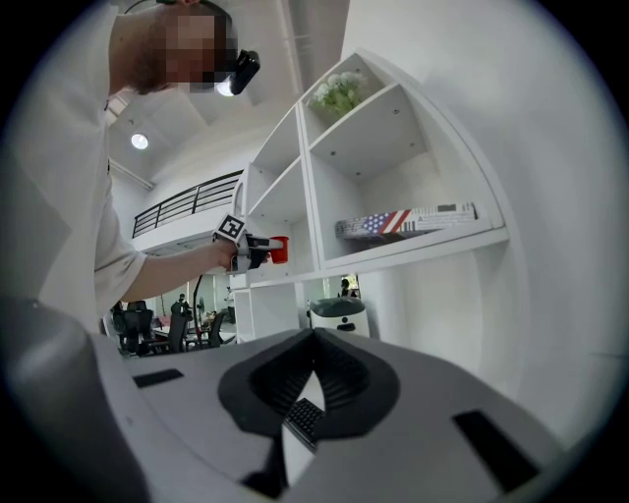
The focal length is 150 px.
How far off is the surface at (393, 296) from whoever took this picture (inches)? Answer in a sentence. From where the picture was taken, the surface at (393, 296) is about 35.9 inches away.
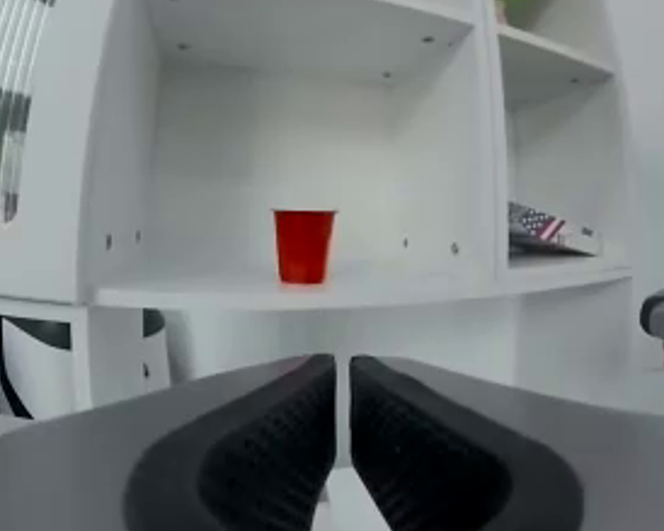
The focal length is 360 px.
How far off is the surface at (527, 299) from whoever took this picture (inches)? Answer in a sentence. From where the picture was taken, the surface at (527, 299) is about 27.8 inches away.
